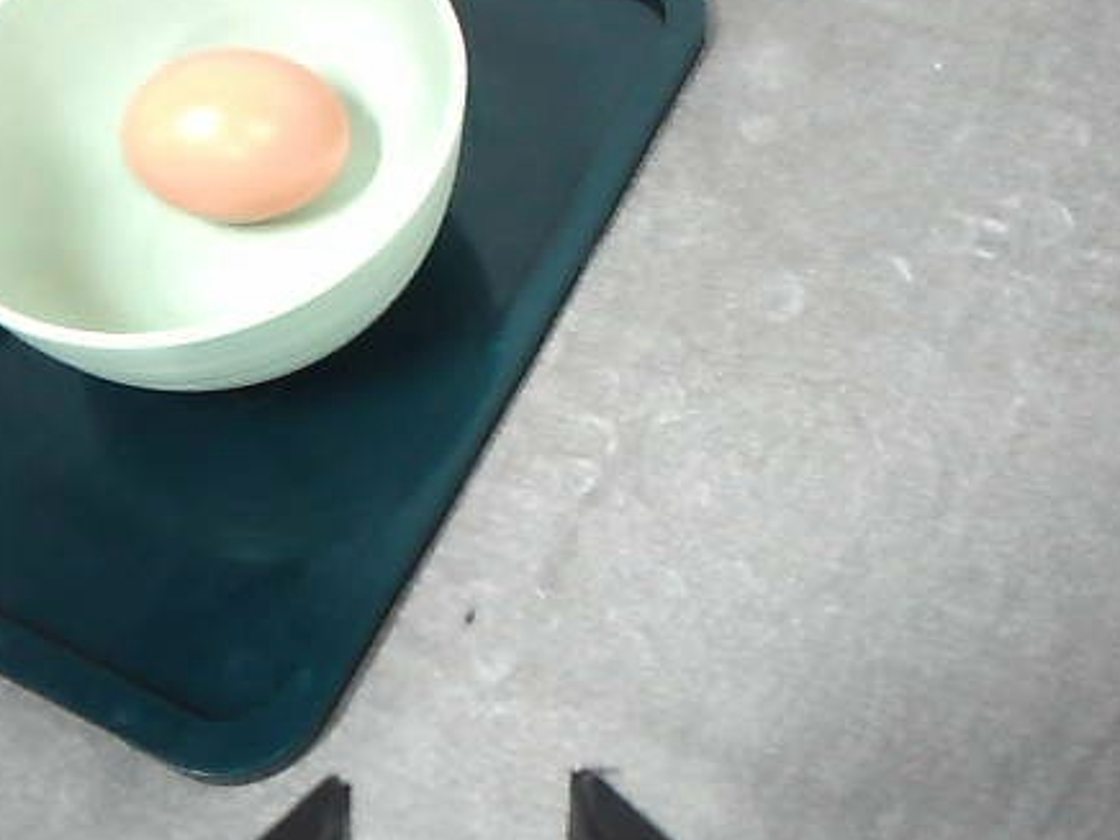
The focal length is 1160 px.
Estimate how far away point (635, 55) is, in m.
0.336
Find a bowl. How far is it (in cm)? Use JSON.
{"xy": [32, 217], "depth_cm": 29.4}
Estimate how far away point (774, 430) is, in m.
0.289
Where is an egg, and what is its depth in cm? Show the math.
Location: (237, 132)
Edges: (122, 136), (348, 136)
Size in pixels = 348 − 122 = 226 px
Real size ≈ 5.8 cm
Distance = focal length × real size / size in pixels = 1160 × 5.8 / 226 = 29.8 cm
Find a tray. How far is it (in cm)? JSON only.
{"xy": [181, 563], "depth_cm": 28.8}
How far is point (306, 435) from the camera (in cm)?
29.9
